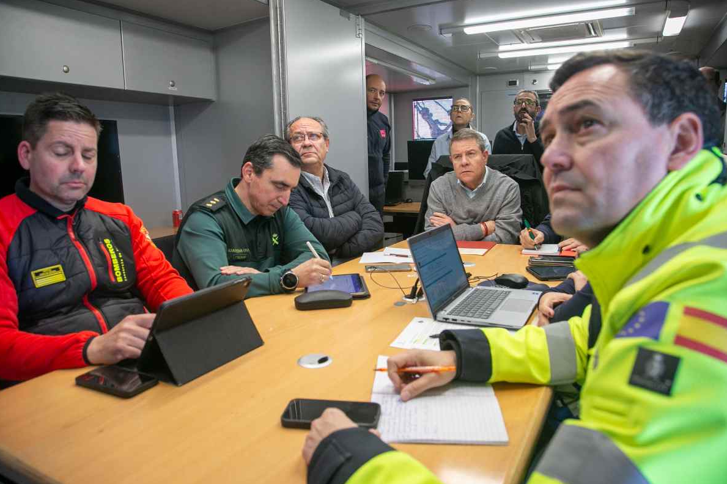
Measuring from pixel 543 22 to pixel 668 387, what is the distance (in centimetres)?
499

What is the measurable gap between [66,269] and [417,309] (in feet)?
3.68

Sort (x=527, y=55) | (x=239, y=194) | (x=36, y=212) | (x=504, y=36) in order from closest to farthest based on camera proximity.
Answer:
1. (x=36, y=212)
2. (x=239, y=194)
3. (x=504, y=36)
4. (x=527, y=55)

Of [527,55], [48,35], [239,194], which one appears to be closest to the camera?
[239,194]

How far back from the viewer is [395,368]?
1.05 m

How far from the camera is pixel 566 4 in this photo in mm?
4260

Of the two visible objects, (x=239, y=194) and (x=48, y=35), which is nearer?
(x=239, y=194)

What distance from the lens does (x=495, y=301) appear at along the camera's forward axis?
165 cm

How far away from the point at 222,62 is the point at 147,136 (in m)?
0.82

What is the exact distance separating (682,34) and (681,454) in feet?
21.7

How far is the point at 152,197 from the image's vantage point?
387 cm

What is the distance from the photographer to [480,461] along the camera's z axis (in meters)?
0.81

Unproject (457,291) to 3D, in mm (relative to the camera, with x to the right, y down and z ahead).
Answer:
(329, 174, 1732)

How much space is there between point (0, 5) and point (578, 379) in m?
3.10

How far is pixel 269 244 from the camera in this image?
2263 millimetres

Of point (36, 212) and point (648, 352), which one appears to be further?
point (36, 212)

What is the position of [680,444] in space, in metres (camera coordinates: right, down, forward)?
(0.32, 0.20, 0.50)

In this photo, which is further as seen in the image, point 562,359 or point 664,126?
point 562,359

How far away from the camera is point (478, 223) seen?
3.09m

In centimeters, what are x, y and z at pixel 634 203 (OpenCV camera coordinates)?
(39, -6, 72)

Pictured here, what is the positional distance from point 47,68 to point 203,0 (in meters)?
0.98

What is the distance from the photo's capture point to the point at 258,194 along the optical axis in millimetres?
2119

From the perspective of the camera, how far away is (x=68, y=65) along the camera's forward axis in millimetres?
2810
